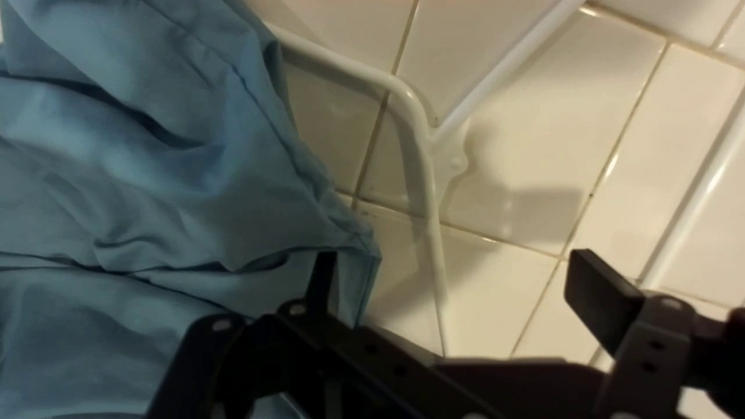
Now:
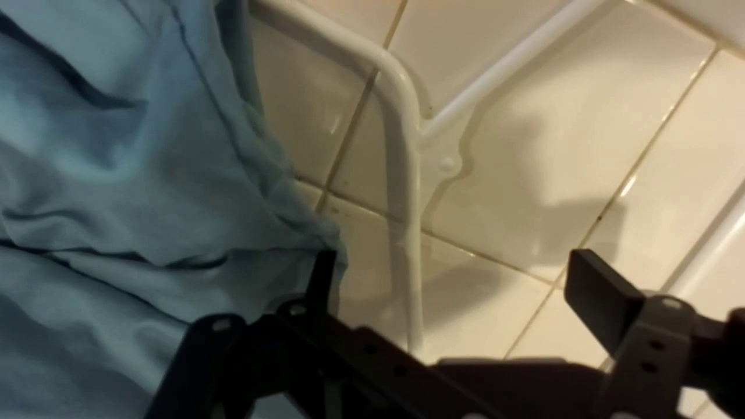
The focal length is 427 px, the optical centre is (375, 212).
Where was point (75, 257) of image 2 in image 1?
[154, 274]
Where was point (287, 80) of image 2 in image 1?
[316, 109]
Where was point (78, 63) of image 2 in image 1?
[159, 114]
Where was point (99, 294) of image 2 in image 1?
[179, 302]
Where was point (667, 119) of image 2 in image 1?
[636, 105]
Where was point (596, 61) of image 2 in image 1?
[569, 65]
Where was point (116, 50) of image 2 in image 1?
[189, 101]
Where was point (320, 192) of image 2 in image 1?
[351, 199]
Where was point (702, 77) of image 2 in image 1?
[660, 66]
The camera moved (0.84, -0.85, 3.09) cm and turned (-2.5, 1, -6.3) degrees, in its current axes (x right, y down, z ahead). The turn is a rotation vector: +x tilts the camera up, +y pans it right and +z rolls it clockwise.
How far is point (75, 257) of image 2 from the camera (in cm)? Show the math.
Same point in image 1: (154, 274)
Lens distortion: small
Without the rotation = (154, 274) rotated by (2.5, -1, 6.3) degrees = (141, 231)
Shift in x = 141 − 75 = 66 px
Pixels from centre = 141 − 375 = -234 px
Depth = (focal length × move right − pixels from centre × move ahead) / shift = (427 × 0.84 − (-234) × 3.09) / 66 = (358.68 − (-723.06)) / 66 = 1081.74 / 66 = 16.4 cm
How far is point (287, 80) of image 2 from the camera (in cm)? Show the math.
Same point in image 1: (316, 109)
Lens distortion: small
Without the rotation = (316, 109) rotated by (2.5, -1, 6.3) degrees = (321, 82)
Shift in x = 321 − 287 = 34 px
Pixels from centre = 321 − 375 = -54 px
Depth = (focal length × move right − pixels from centre × move ahead) / shift = (427 × 0.84 − (-54) × 3.09) / 34 = (358.68 − (-166.86)) / 34 = 525.54 / 34 = 15.5 cm
